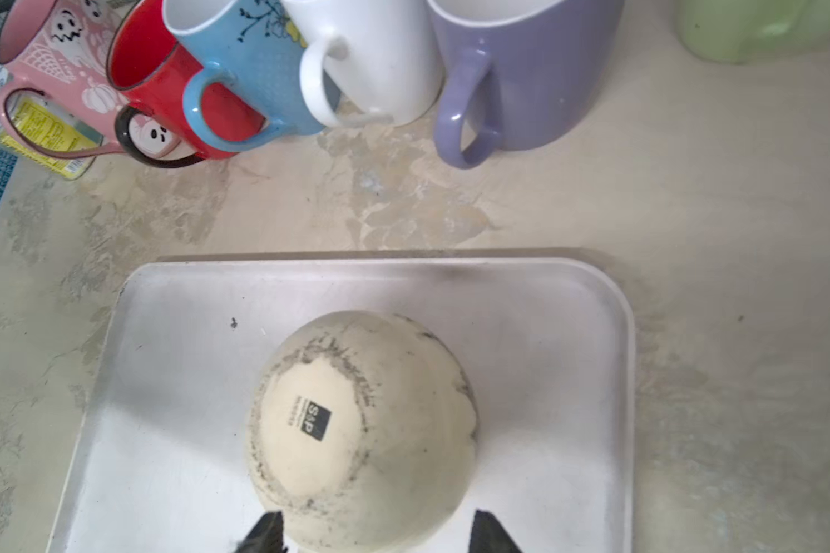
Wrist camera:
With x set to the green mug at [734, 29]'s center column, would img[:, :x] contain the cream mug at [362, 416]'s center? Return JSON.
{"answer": "yes"}
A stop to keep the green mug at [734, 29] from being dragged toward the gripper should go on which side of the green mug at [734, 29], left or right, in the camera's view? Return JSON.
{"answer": "left"}
